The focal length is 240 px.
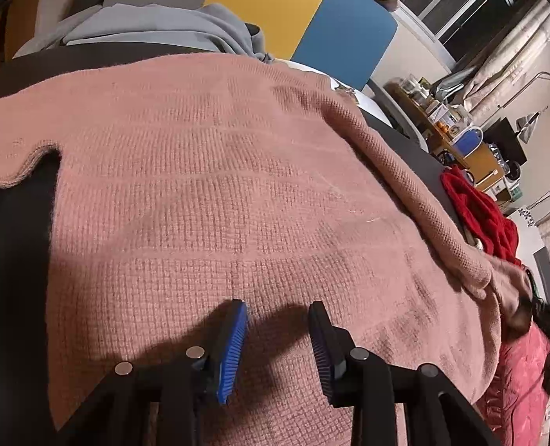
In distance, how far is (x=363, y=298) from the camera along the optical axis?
156mm

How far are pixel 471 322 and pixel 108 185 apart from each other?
16.25 inches

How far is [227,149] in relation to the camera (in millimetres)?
175

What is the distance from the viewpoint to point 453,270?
24.5cm

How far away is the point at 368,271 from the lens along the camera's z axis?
6.72 inches

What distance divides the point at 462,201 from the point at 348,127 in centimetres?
44.4

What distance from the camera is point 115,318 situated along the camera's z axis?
91 millimetres

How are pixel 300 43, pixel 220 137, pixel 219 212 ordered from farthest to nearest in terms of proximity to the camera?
1. pixel 300 43
2. pixel 220 137
3. pixel 219 212

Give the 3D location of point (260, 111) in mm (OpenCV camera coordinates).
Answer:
(-15, -115, 228)

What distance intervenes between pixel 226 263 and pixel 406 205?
23.4 cm

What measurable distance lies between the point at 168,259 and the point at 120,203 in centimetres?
4.9

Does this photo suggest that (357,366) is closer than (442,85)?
Yes

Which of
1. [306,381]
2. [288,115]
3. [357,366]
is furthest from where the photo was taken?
[288,115]

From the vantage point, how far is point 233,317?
10.1cm

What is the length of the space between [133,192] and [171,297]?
0.071 meters

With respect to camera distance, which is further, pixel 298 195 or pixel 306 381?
pixel 298 195

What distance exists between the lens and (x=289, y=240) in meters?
0.158

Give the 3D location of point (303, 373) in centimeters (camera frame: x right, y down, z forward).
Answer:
(1.6, 8.1, 11.1)

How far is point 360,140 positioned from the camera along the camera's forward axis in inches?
11.01

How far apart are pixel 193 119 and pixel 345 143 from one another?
0.186 meters

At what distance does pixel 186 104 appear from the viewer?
0.187 metres

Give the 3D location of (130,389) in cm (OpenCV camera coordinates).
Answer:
(-4.8, 5.3, 5.4)

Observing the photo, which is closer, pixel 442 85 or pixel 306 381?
pixel 306 381
